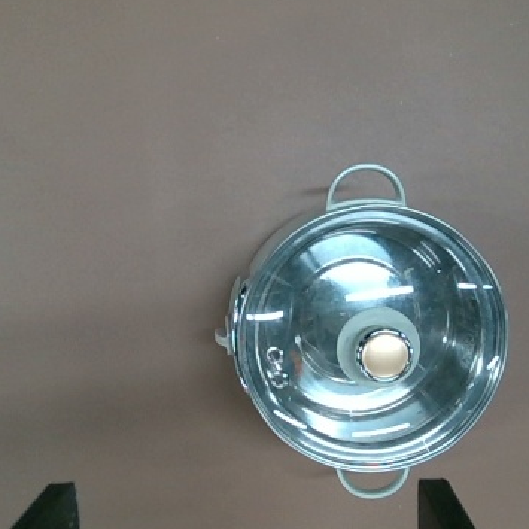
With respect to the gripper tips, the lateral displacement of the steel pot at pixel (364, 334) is 7.6 cm to the right.
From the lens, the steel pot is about 46.8 cm away.
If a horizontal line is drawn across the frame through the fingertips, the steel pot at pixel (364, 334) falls above it.
